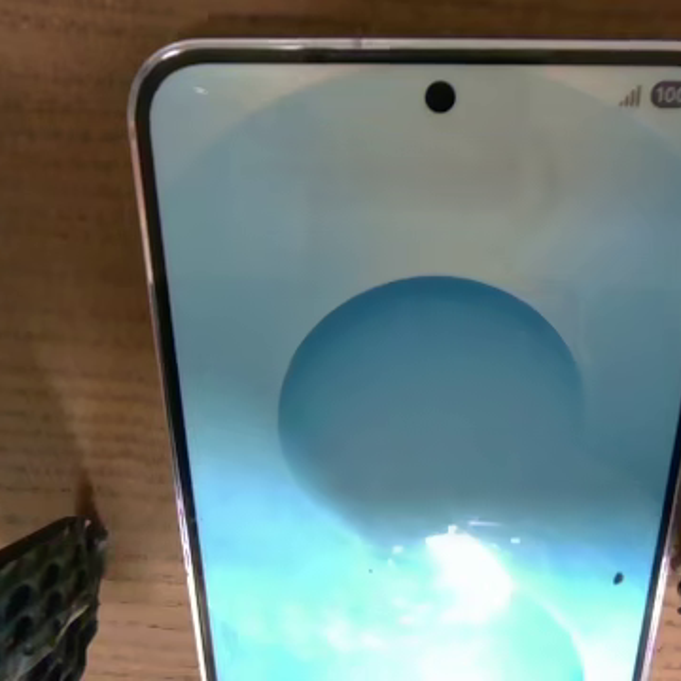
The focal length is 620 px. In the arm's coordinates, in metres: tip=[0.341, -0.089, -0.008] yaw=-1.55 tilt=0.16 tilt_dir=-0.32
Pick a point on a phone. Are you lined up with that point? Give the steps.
Phone: at (436, 207)
Going straight down, the gripper lands at: (387, 559)
Error right in the image ~ 0.005 m
Error up in the image ~ 0.054 m
Image right, in the arm's axes = (cos(yaw), sin(yaw)) = (cos(-1.55), sin(-1.55)) = (0.021, -1.000)
Image up, in the arm's axes = (-sin(yaw), cos(yaw)) = (1.000, 0.021)
Move = error right * image right + error up * image up = 0.005 * (0.021, -1.000) + 0.054 * (1.000, 0.021) = (0.054, -0.004) m
Goal = tip + move = (0.341, -0.089) + (0.054, -0.004) = (0.395, -0.093) m
Length of the move = sqrt(0.054**2 + (-0.004)**2) = 0.054 m
Lined up (within 0.02 m)? 0.054 >= 0.02, so no
